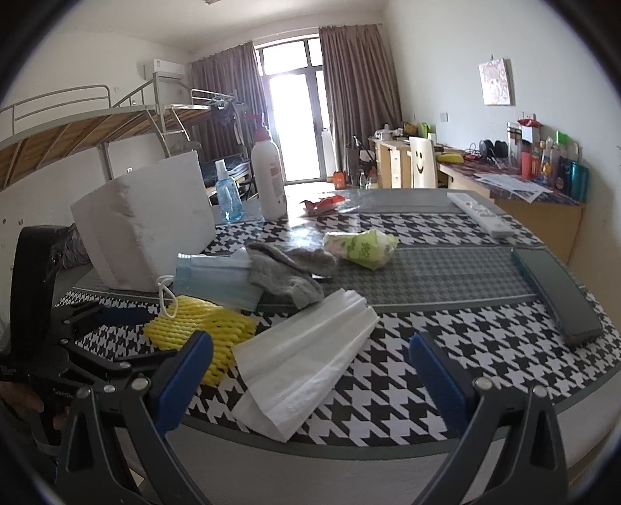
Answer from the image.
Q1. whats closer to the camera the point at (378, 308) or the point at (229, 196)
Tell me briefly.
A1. Closer: the point at (378, 308)

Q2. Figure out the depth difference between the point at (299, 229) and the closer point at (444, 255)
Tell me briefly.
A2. Roughly 12 cm.

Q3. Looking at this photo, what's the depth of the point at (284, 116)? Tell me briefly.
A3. 339 cm from the camera.

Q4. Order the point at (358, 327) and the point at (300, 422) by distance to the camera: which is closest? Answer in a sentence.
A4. The point at (300, 422) is the nearer one.

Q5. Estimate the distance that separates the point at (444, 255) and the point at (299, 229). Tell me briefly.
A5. Straight line: 22 cm.

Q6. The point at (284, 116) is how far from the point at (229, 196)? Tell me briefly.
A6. 376 cm or so.

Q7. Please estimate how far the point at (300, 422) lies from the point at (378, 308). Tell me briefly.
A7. Looks like 13 cm.

